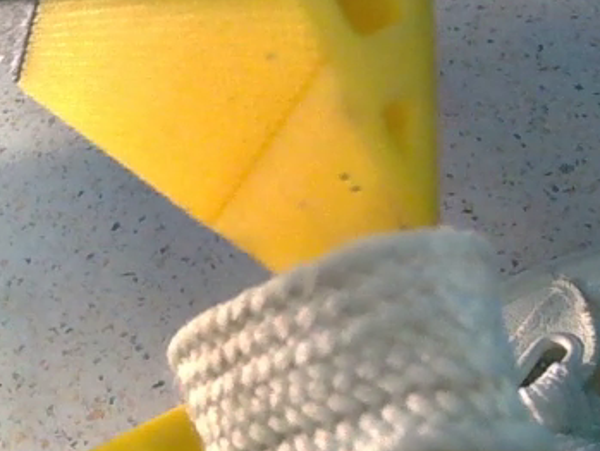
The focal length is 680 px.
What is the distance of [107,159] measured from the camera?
30.2 centimetres

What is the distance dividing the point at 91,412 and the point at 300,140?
0.207 m

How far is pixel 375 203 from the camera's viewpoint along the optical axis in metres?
0.061

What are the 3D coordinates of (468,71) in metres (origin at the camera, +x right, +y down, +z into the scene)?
(0.071, -0.065, 0.281)

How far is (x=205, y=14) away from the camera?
0.213 feet

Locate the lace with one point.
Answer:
[344, 346]

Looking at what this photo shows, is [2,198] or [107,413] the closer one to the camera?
[107,413]

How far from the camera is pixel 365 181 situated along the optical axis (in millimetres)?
61

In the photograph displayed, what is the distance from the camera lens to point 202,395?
63mm

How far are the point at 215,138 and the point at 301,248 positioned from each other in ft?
0.049

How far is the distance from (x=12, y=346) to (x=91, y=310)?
0.034 m

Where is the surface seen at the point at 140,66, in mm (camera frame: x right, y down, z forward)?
(-18, -18, 75)

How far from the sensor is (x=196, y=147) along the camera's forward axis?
0.242 ft

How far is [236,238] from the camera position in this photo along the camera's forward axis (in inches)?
2.97

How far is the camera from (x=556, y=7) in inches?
11.31

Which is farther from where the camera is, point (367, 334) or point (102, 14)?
point (102, 14)

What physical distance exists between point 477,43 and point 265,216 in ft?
0.799
